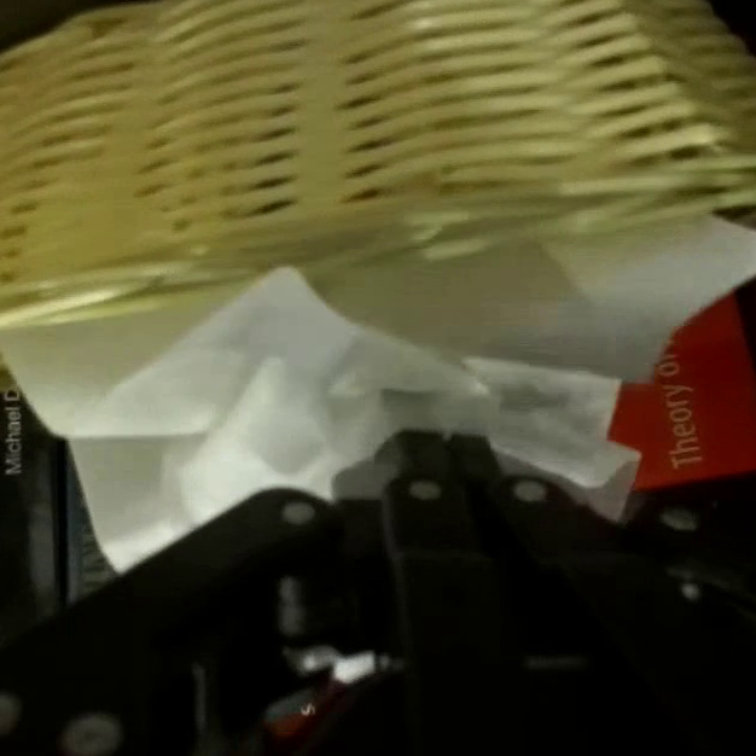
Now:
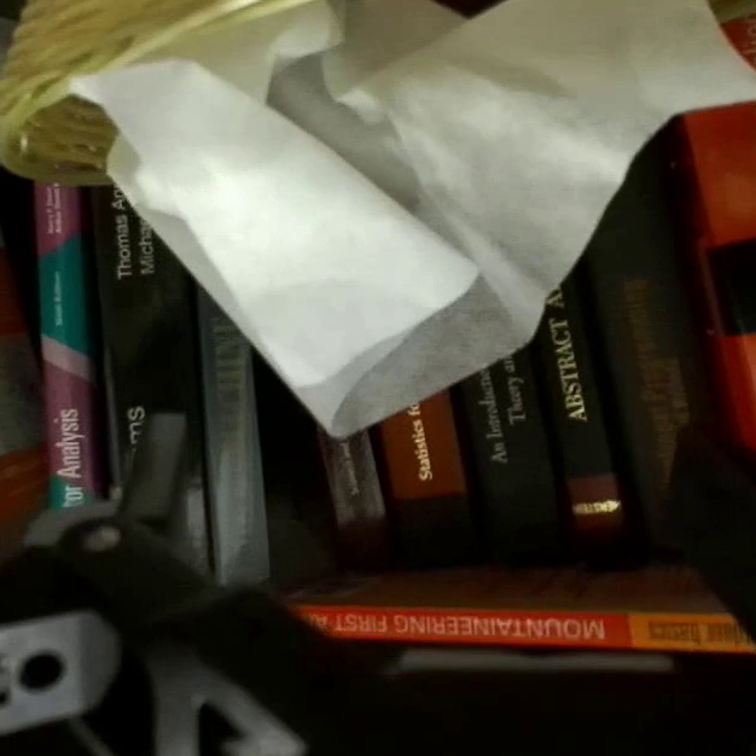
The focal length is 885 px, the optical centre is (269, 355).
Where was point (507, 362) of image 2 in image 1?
hidden
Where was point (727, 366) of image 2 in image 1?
hidden
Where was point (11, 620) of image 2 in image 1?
on the gripper
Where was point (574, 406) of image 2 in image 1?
hidden
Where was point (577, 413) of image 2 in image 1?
hidden
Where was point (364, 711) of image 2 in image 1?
on the gripper
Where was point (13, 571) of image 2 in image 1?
on the gripper
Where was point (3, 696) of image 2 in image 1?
on the gripper
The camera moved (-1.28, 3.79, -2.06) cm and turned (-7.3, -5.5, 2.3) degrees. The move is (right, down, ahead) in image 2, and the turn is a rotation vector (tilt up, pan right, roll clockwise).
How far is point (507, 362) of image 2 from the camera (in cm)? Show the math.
In image 1: hidden, so can't triangulate
Depth by eye ≈ 33.8 cm
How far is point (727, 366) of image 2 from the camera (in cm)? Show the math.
In image 1: hidden, so can't triangulate
Depth by eye ≈ 28.8 cm
